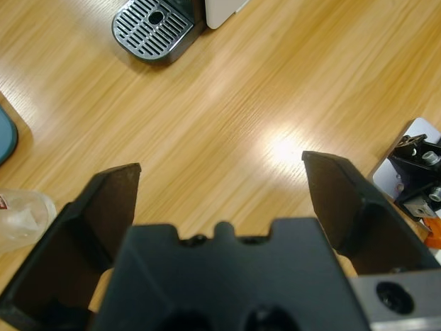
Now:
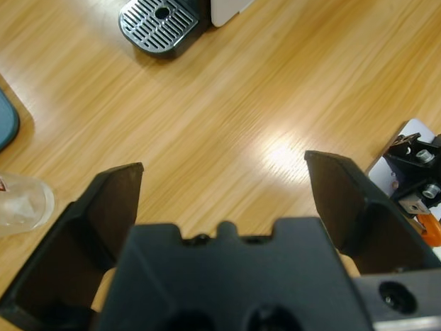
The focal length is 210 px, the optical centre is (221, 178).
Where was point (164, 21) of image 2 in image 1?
[158, 26]
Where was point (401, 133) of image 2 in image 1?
[406, 133]
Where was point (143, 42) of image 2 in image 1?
[137, 50]
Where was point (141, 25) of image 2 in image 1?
[135, 31]
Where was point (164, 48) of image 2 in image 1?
[159, 54]
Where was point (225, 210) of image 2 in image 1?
[227, 216]
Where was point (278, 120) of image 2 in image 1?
[279, 123]
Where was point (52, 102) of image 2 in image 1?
[50, 113]
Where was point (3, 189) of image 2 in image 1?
[5, 207]
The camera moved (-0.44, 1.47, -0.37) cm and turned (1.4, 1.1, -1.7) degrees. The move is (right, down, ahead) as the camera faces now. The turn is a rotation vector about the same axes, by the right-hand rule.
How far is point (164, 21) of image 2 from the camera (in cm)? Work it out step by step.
In image 1: (158, 26)
Lens distortion: small
With the camera's turn undone = (158, 26) rotated by (-1.4, -1.1, 1.7) degrees = (159, 31)
Parallax in y = 31 - 21 = 10 px
Pixels from centre = 31 - 178 = -147 px
Depth = (focal length · move down - pixels from centre · move ahead) / parallax = (210 · 1.47 - (-147) · (-0.37)) / 10 = (308.7 - 54.39) / 10 = 254.31 / 10 = 25.4 cm
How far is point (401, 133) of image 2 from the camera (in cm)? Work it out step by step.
In image 1: (406, 133)
Lens distortion: small
With the camera's turn undone = (406, 133) rotated by (-1.4, -1.1, 1.7) degrees = (399, 144)
Parallax in y = 144 - 133 = 11 px
Pixels from centre = 144 - 178 = -34 px
Depth = (focal length · move down - pixels from centre · move ahead) / parallax = (210 · 1.47 - (-34) · (-0.37)) / 11 = (308.7 - 12.58) / 11 = 296.12 / 11 = 26.9 cm
